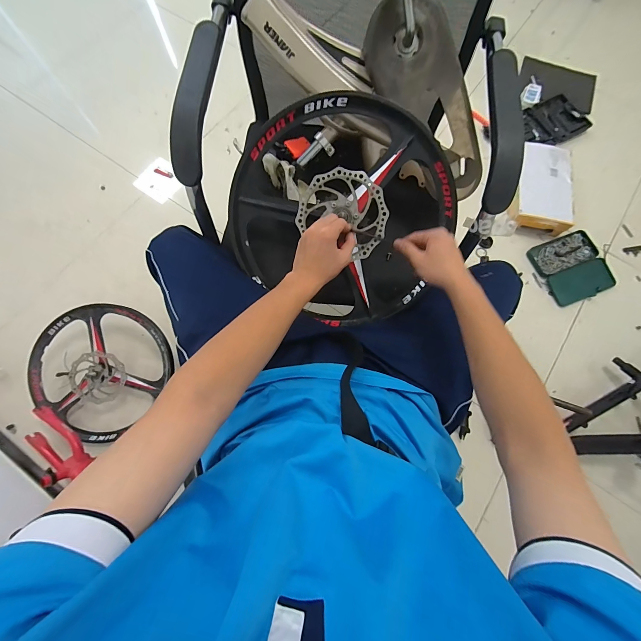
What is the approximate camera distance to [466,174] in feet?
1.883

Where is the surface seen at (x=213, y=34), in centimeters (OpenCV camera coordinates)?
(-17.2, -46.0, 48.4)

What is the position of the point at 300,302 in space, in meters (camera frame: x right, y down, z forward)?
(-0.028, -0.026, 0.429)

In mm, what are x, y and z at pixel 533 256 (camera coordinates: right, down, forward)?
(796, -241, 1124)

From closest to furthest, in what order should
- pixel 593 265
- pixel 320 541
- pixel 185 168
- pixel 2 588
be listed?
pixel 2 588 < pixel 320 541 < pixel 185 168 < pixel 593 265

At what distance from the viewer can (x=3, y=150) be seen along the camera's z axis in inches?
50.67

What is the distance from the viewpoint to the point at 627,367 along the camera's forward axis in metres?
0.963

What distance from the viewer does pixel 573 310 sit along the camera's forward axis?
1.068 m

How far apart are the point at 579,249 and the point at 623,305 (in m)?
0.243

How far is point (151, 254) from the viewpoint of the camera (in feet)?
1.893

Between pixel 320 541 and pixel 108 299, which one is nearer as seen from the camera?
pixel 320 541

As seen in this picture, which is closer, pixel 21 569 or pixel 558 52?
pixel 21 569

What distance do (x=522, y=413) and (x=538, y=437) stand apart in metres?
0.028

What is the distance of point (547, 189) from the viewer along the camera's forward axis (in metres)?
1.125

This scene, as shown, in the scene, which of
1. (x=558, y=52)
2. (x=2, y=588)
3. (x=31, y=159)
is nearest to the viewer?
(x=2, y=588)

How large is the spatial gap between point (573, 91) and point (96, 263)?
6.921 feet

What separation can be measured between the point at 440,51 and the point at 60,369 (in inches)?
51.40

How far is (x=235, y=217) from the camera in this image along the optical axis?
56.4cm

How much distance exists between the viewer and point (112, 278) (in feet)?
3.660

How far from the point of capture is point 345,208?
50.9 centimetres

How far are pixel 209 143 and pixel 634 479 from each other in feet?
6.273

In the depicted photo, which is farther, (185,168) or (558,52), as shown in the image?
(558,52)
